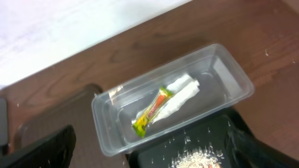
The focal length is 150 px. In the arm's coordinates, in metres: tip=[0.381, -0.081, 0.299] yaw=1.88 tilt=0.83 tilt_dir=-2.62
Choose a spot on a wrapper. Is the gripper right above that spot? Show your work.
Wrapper: at (151, 112)
Spot straight below the gripper: (176, 142)
Offset right in the picture ≈ -0.053 m
Offset up in the picture ≈ 0.070 m
Picture right, in the arm's axes = (cos(yaw), sin(yaw)) = (cos(1.88), sin(1.88)) = (-0.304, 0.953)
Picture up, in the arm's axes = (-sin(yaw), cos(yaw)) = (-0.953, -0.304)
Move = offset right * picture right + offset up * picture up = -0.053 * (-0.304, 0.953) + 0.070 * (-0.953, -0.304) = (-0.051, -0.072) m
Target = tip + move = (0.381, -0.081) + (-0.051, -0.072) = (0.330, -0.153) m
Distance to move = sqrt((-0.051)^2 + (-0.072)^2) = 0.088 m
Lined up (within 0.02 m)? 0.088 >= 0.02, so no
